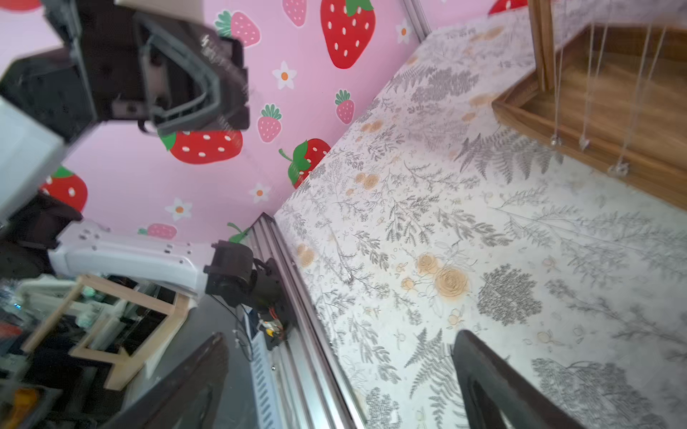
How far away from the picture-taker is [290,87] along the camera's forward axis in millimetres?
659

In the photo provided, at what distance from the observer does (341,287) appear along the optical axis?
410 mm

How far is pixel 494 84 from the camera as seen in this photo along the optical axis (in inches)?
17.39

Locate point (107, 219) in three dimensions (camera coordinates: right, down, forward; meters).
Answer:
(-0.566, 0.022, 0.588)

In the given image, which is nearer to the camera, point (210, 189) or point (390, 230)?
point (390, 230)

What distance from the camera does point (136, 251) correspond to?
1.125 feet

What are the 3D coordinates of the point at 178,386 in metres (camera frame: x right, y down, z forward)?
(-0.046, 0.048, 0.069)

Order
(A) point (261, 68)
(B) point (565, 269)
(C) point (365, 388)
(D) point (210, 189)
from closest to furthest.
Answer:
(B) point (565, 269) → (C) point (365, 388) → (A) point (261, 68) → (D) point (210, 189)

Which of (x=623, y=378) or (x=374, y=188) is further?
(x=374, y=188)

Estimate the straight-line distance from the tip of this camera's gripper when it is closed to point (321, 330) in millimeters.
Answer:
323

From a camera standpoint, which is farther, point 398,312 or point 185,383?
point 398,312

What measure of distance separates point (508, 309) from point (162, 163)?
2.410 ft

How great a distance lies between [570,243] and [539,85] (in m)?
0.245

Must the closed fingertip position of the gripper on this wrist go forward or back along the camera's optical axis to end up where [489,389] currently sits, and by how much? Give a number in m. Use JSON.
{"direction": "back", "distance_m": 0.020}

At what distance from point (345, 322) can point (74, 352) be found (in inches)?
33.26

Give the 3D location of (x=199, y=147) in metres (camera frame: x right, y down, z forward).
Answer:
(-0.357, -0.150, 0.617)

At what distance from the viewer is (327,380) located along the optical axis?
33.6 cm

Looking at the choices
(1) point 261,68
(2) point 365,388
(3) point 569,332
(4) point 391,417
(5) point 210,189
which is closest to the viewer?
(3) point 569,332

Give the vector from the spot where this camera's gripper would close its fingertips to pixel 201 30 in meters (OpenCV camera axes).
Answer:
(-0.087, -0.156, 0.057)

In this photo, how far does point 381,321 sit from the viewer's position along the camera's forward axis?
33.4 cm

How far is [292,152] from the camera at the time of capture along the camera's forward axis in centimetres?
72.8

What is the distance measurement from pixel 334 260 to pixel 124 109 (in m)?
0.361

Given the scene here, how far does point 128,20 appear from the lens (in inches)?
5.50

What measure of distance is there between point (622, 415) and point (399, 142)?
1.478ft

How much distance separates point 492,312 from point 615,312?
0.092 metres

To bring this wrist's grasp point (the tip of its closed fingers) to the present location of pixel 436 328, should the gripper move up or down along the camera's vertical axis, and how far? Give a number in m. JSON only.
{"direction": "down", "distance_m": 0.081}

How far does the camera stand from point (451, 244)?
1.085 ft
